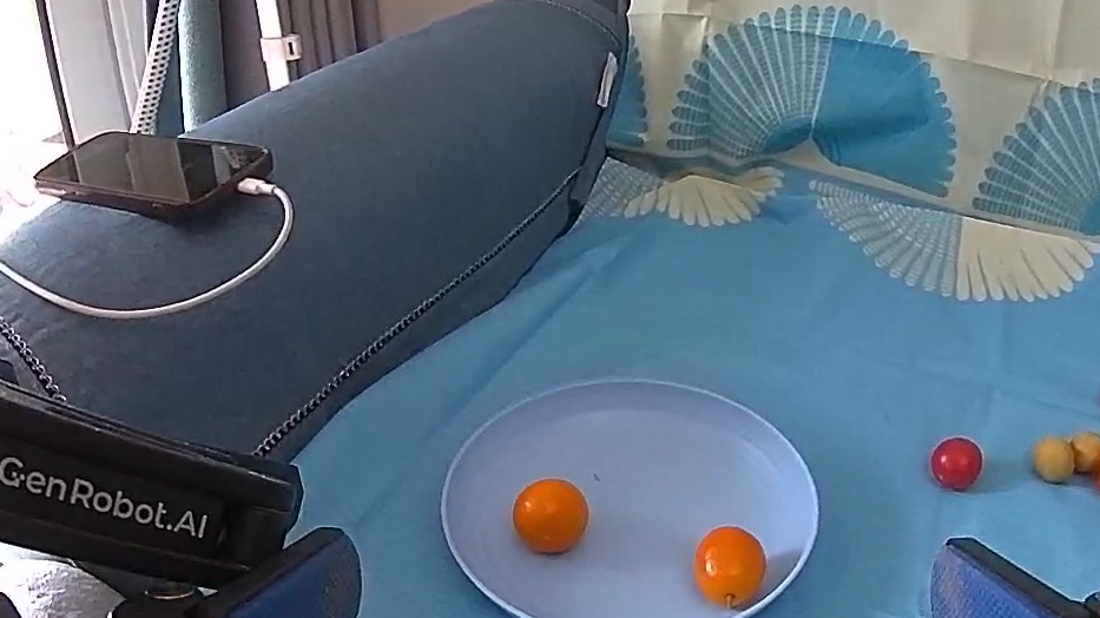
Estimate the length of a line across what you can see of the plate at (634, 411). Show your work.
Actual span: about 19.6 cm
Edges: (440, 514), (818, 514)
Span in pixels = 818 - 440 = 378 px
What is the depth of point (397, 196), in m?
0.557
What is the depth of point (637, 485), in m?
0.486
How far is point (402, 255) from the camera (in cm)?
56.2
